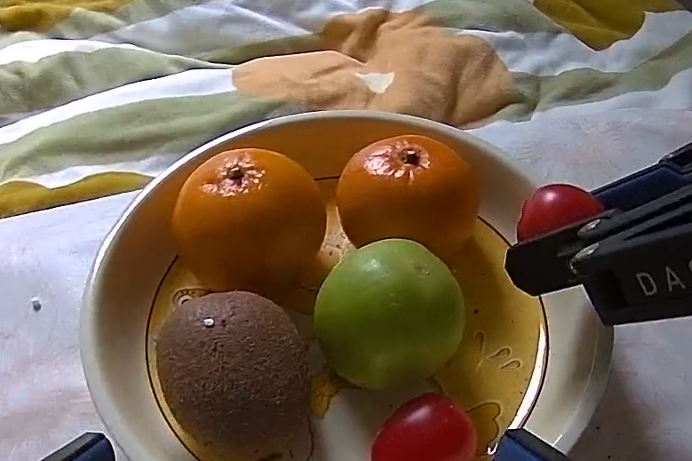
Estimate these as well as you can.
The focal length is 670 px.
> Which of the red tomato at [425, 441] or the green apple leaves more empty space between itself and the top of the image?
The red tomato.
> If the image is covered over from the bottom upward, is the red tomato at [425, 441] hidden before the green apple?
Yes.
